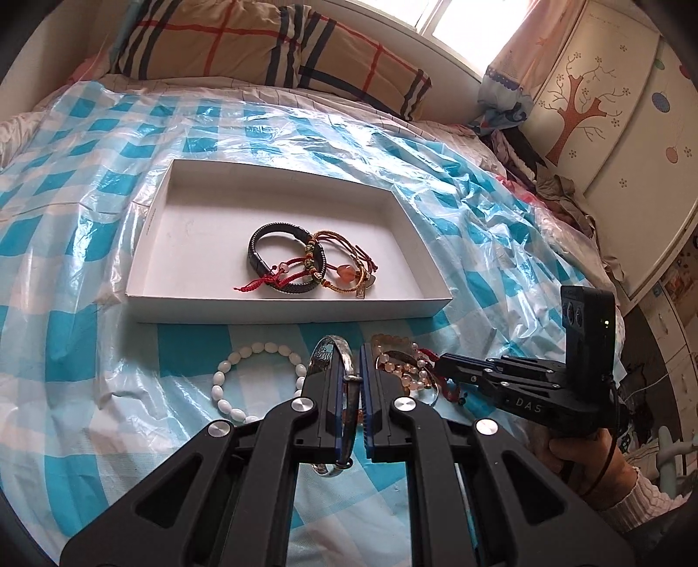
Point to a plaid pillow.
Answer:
[261,44]

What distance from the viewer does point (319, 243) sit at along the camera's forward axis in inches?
10.58

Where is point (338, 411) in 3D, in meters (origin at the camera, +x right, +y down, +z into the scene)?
(-0.003, 0.040, 0.079)

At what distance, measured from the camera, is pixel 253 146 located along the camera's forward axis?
15.76 inches

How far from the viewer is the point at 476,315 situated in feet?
0.955

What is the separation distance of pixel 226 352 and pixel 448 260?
277mm

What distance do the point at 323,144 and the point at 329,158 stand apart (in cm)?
7.4

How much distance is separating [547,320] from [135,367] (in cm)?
52.9

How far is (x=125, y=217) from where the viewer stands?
19.6 cm

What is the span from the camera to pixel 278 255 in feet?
0.843

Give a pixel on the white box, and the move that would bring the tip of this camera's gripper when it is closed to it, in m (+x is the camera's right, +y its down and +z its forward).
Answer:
[283,312], offset (-0.047, -0.015, 0.068)

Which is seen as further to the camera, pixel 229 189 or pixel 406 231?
pixel 406 231

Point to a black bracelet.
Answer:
(280, 261)

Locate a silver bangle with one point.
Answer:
(327, 345)

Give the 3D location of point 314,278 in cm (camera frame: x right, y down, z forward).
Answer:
(-2.9, -0.7, 24.0)

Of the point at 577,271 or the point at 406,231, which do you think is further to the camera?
the point at 577,271

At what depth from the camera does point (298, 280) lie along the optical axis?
9.64 inches

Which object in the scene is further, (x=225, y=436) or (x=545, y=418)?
(x=545, y=418)

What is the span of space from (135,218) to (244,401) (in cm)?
20.7

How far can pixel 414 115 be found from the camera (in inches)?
40.09

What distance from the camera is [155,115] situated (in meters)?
0.388
